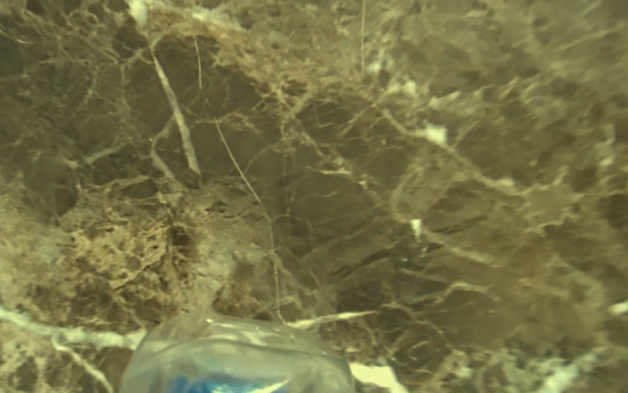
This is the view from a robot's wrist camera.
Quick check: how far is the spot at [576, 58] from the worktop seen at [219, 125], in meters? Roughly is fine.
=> Close to 0.14 m.
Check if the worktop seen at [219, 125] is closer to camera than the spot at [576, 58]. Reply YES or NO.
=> YES
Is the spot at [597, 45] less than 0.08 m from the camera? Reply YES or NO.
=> NO
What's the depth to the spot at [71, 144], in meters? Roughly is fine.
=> Close to 0.12 m.
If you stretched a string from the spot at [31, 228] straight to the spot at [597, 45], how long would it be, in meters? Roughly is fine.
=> 0.23 m
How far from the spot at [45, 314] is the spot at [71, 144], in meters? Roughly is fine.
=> I get 0.05 m.
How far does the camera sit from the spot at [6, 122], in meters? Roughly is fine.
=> That's 0.12 m.
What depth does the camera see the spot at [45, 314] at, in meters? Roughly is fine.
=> I'd estimate 0.11 m.
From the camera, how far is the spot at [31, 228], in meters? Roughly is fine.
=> It's 0.11 m away.
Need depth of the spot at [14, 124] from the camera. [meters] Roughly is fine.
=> The camera is 0.12 m from the spot at [14, 124].
